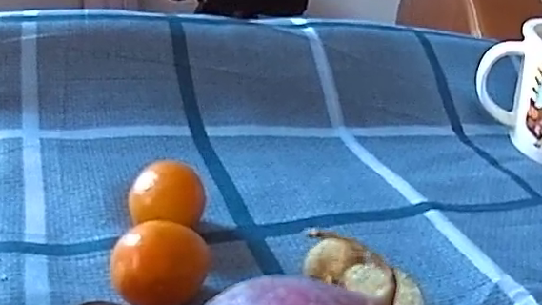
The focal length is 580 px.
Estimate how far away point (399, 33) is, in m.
0.46
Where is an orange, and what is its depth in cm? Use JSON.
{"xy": [162, 258], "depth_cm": 21.8}
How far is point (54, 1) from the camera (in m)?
1.99
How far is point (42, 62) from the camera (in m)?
0.35
